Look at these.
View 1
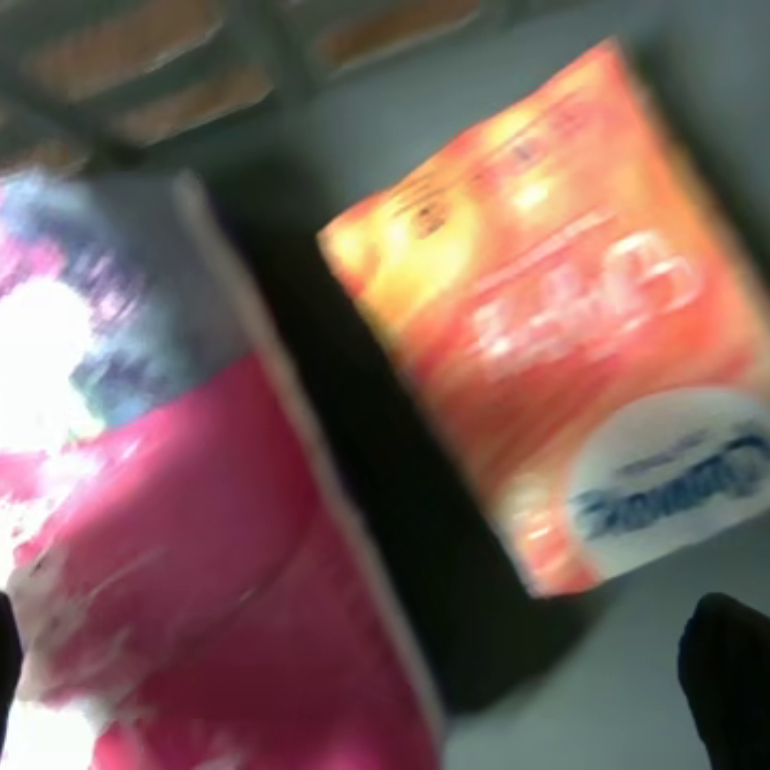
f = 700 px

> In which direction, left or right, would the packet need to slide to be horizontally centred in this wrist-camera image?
Left
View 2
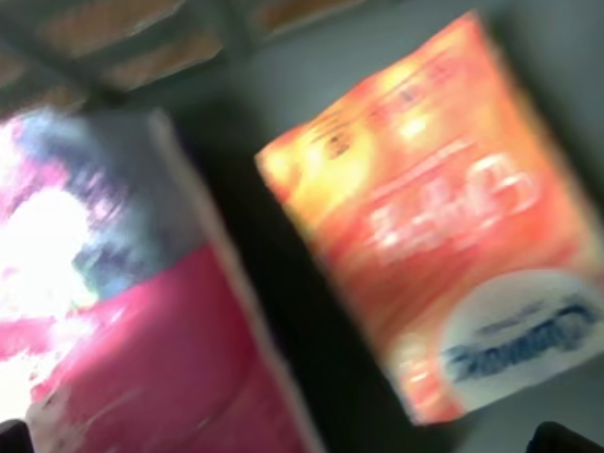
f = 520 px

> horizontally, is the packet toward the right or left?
Right
